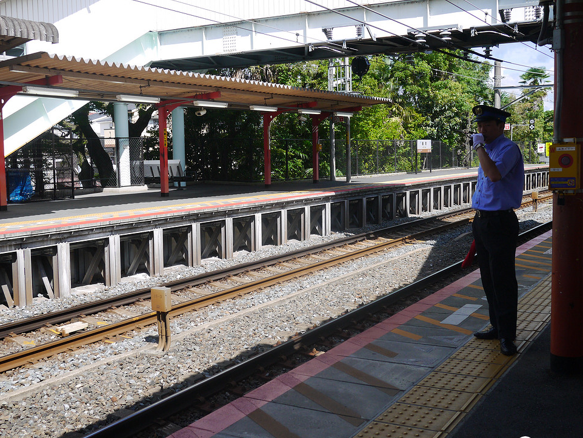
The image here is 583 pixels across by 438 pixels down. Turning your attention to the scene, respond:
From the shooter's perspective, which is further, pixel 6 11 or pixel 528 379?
pixel 6 11

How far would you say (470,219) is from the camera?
18344mm

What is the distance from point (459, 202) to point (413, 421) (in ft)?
75.4

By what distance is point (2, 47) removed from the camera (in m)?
11.1

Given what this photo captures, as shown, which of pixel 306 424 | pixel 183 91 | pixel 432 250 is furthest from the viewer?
pixel 183 91

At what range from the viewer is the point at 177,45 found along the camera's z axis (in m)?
21.9

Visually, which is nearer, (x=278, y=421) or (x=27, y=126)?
(x=278, y=421)

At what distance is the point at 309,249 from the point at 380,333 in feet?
23.9

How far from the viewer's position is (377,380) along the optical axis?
15.1 feet

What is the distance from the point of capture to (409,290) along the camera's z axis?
875 cm

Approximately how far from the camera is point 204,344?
674 centimetres

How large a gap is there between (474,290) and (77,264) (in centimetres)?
698

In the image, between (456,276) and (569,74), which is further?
(456,276)

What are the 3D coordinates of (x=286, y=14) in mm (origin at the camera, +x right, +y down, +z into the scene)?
(-173, -6874, 19268)

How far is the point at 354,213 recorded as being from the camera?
18499 millimetres

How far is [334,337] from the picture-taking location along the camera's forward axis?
685cm

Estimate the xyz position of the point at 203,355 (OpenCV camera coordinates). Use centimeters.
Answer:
(-98, 152, 639)

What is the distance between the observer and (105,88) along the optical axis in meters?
14.5

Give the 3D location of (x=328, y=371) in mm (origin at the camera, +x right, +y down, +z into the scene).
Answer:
(312, 1275, 4795)

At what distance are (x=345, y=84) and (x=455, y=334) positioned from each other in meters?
20.8

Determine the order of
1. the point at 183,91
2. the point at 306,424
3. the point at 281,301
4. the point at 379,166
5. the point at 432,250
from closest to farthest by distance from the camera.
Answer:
the point at 306,424 < the point at 281,301 < the point at 432,250 < the point at 183,91 < the point at 379,166

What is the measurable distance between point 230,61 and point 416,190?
28.4 feet

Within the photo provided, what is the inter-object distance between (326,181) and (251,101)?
7499mm
